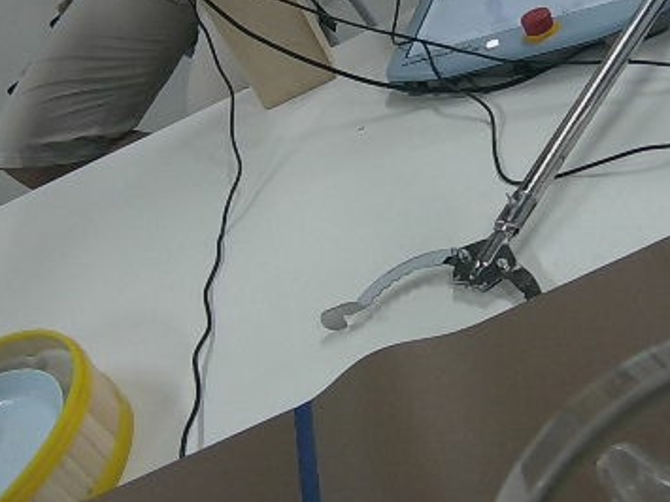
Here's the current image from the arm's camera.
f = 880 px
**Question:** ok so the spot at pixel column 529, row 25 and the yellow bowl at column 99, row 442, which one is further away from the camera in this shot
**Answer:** spot at pixel column 529, row 25

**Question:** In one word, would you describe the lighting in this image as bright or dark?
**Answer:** Bright

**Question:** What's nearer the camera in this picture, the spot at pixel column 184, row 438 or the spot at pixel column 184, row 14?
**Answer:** spot at pixel column 184, row 438

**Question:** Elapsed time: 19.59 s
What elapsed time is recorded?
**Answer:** The recorded elapsed time is 19.59 seconds.

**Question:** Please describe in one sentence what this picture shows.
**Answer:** The picture shows a white table with a metal rod ending in a curved, jaw-like tool, a yellow-rimmed round container, several black cables, a brown surface in the foreground, and part of a person in the background.

